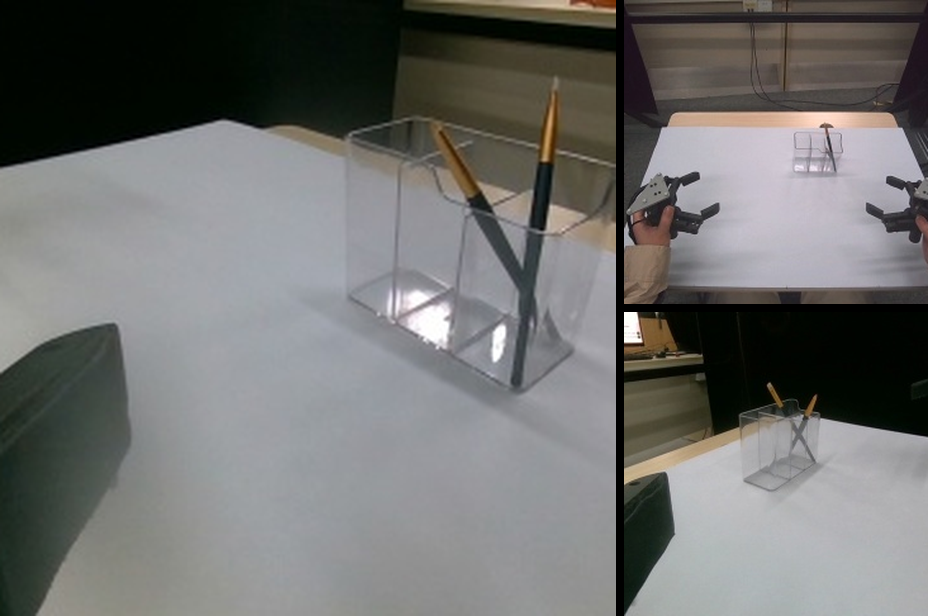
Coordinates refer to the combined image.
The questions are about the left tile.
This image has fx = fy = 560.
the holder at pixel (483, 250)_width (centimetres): 13.3
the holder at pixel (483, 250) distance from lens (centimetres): 25.7
